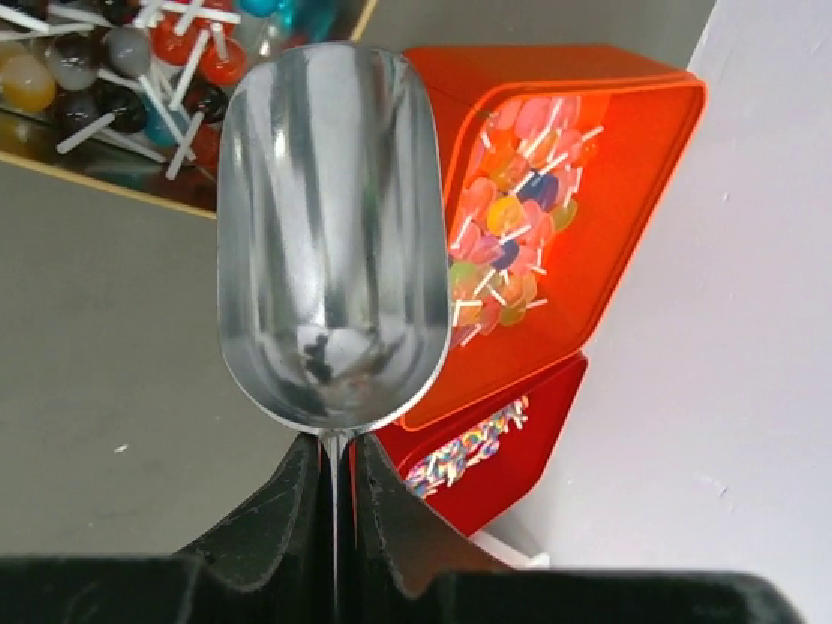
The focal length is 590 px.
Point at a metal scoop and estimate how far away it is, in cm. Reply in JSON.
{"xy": [333, 266], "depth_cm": 13.8}
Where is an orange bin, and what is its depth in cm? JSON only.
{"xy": [646, 104], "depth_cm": 33.4}
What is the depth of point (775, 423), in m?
0.423
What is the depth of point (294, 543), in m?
0.080
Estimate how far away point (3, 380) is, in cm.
22.6
